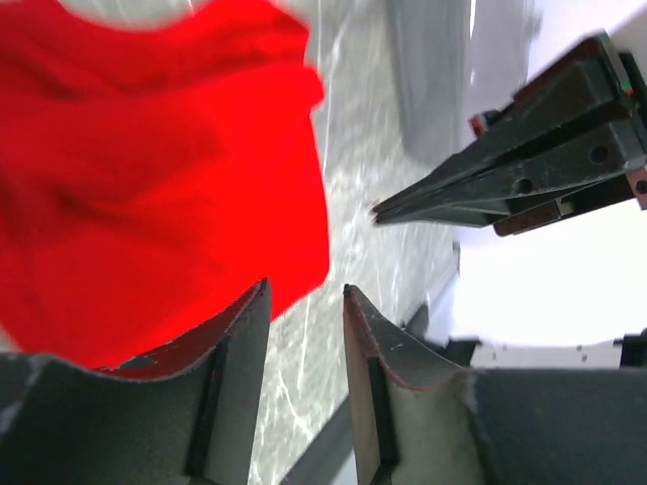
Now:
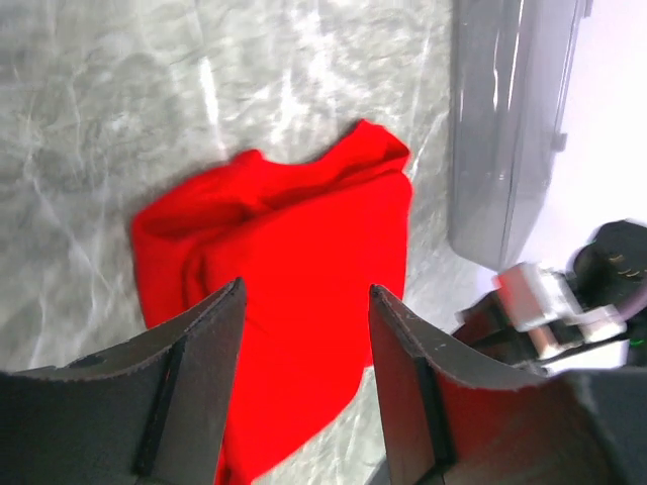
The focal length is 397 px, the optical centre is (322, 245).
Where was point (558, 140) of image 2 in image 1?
[533, 25]
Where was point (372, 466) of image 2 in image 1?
[339, 392]
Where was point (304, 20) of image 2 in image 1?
out of view
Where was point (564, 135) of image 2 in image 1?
[540, 18]
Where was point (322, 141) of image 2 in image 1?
[168, 2]
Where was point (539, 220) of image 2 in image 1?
hidden
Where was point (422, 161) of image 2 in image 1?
[346, 47]
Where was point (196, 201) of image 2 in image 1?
out of view
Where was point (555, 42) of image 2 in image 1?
out of view
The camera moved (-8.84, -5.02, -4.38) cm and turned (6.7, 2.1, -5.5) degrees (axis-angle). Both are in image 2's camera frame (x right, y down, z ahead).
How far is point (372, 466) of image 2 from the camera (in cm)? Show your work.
In image 1: (339, 392)
Lens distortion: small
With the camera's turn undone = (339, 392) rotated by (-6.7, -2.1, 5.5) degrees = (308, 448)
Disparity in x = 308 − 372 = -64 px
Pixels from centre = 308 − 322 = -14 px
Depth = (focal length × move right − pixels from centre × move ahead) / disparity = (397 × (-8.84) − (-14) × (-4.38)) / (-64) = (-3509.48 − 61.32) / (-64) = -3570.8 / (-64) = 55.8 cm
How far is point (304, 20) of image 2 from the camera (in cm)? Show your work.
In image 1: out of view, so can't triangulate
Depth ≈ 24.8 cm
